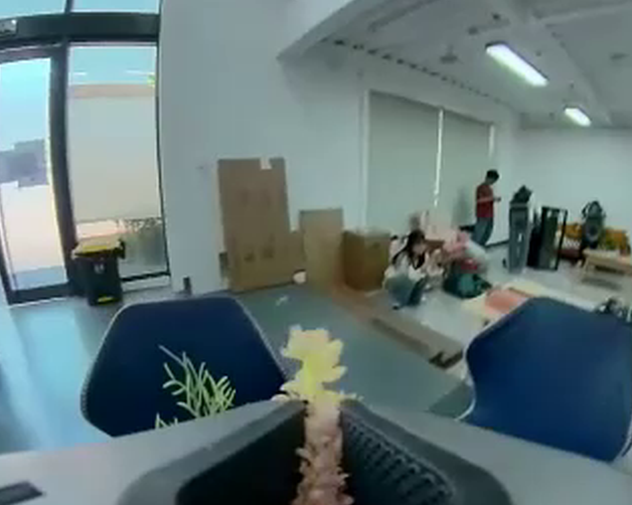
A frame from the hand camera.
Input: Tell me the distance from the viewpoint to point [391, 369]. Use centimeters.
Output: About 174.8 cm from the camera.
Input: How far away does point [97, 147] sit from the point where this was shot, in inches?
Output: Its depth is about 100.6 in.
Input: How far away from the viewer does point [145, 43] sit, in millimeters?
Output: It's about 2498 mm away.
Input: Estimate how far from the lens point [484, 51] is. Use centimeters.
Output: Maybe 287.0 cm.
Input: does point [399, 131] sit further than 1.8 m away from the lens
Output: yes
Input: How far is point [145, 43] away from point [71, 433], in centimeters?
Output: It's about 330.7 cm.
